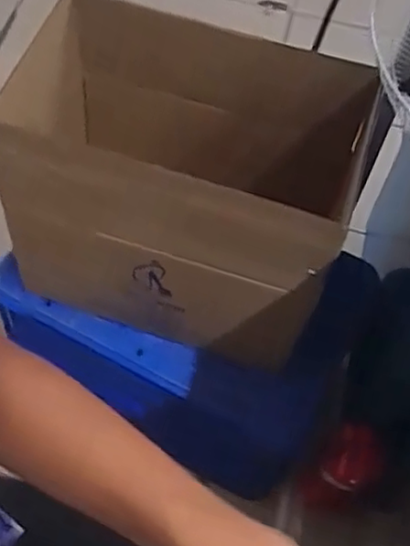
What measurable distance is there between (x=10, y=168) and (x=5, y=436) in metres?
0.515

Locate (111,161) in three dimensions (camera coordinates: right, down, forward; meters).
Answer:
(-0.110, -0.129, 0.755)

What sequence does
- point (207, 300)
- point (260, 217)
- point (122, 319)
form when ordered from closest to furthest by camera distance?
point (260, 217)
point (207, 300)
point (122, 319)

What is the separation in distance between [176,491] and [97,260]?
0.587m

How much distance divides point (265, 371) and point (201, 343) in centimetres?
11.0

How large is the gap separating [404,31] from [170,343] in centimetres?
53.7

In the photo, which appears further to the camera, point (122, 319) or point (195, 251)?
point (122, 319)

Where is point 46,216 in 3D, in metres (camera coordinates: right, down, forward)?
(-0.216, -0.076, 0.865)

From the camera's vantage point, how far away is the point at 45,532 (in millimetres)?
496

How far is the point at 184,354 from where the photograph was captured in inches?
39.68

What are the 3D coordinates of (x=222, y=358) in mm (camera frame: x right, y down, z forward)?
(28, 136, 1007)

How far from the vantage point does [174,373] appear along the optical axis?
1002 millimetres

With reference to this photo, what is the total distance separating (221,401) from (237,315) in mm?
167

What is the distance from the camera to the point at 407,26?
2.449 ft

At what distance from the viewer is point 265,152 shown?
3.453ft

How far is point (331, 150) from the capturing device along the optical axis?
100.1cm

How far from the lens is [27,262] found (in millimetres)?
957

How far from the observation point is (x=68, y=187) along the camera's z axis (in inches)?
31.88

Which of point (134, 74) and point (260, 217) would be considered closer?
point (260, 217)

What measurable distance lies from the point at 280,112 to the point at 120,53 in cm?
27.4

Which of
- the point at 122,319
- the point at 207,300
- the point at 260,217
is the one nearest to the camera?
the point at 260,217

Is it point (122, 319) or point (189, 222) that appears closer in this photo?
point (189, 222)

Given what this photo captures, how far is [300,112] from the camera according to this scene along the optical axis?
0.978 meters
